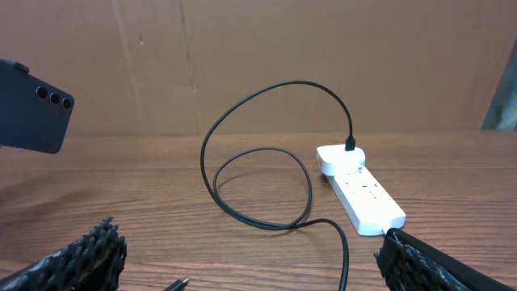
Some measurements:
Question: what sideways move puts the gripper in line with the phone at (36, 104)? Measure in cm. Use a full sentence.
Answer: The horizontal offset in the image from the tool tip to the phone at (36, 104) is 24.0 cm left.

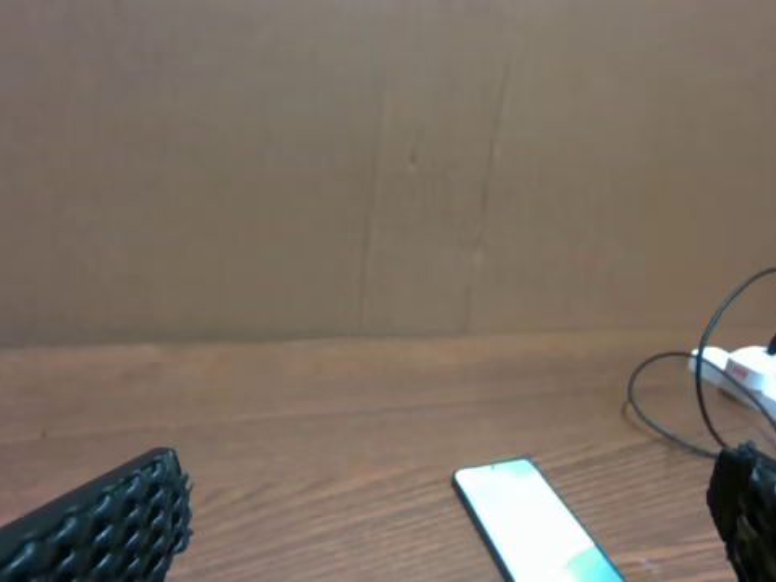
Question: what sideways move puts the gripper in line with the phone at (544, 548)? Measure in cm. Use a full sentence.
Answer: The horizontal offset in the image from the tool tip to the phone at (544, 548) is 7.4 cm right.

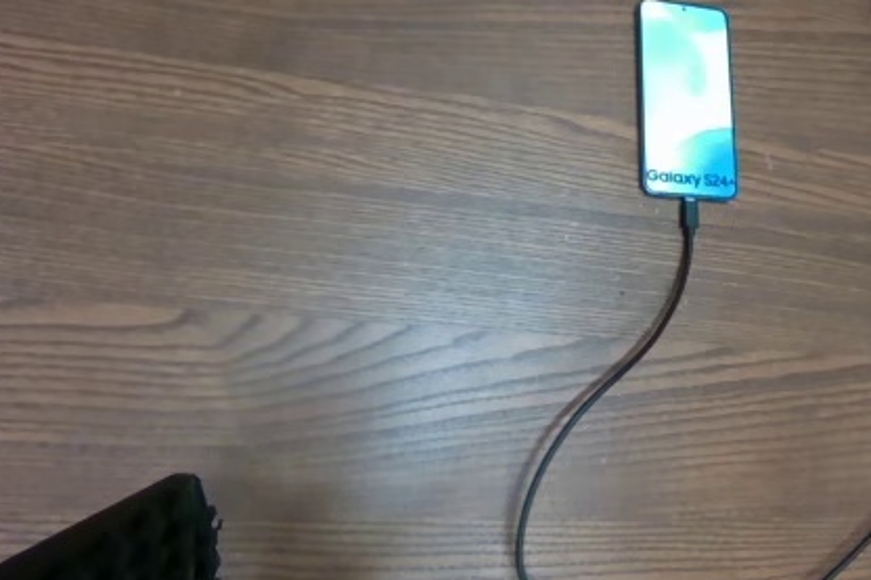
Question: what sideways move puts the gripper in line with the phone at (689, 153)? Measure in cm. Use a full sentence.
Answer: The horizontal offset in the image from the tool tip to the phone at (689, 153) is 11.1 cm right.

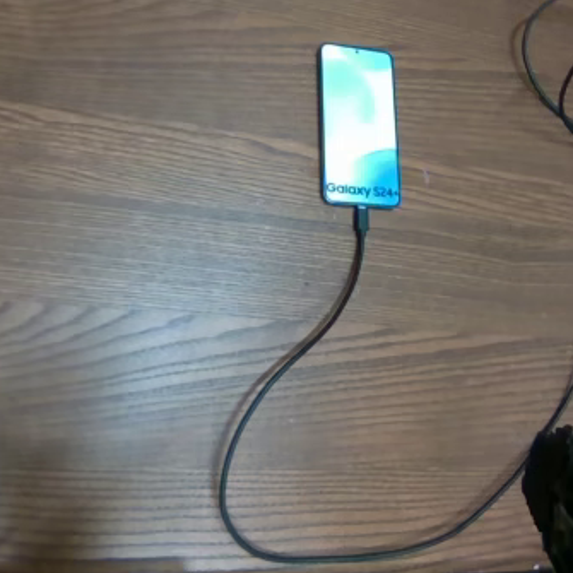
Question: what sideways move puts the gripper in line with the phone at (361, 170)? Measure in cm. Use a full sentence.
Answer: The horizontal offset in the image from the tool tip to the phone at (361, 170) is 11.1 cm right.

